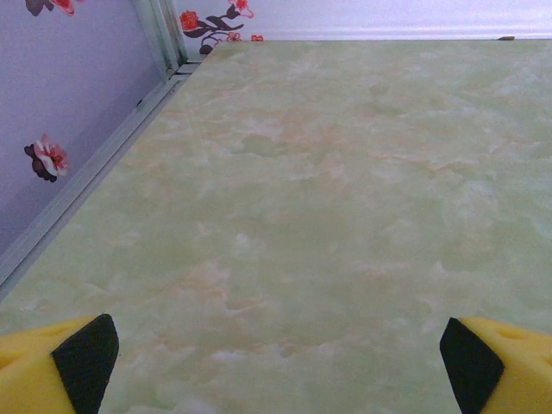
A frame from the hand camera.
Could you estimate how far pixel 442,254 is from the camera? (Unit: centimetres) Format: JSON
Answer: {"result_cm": 19.3}
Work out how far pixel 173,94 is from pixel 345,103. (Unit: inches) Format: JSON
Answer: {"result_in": 7.7}
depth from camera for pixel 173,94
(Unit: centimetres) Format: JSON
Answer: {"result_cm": 38.3}
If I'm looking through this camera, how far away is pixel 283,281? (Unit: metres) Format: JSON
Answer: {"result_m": 0.192}
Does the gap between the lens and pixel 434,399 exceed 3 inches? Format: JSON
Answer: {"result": true}
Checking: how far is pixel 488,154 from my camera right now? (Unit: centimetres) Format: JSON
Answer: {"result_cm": 24.6}
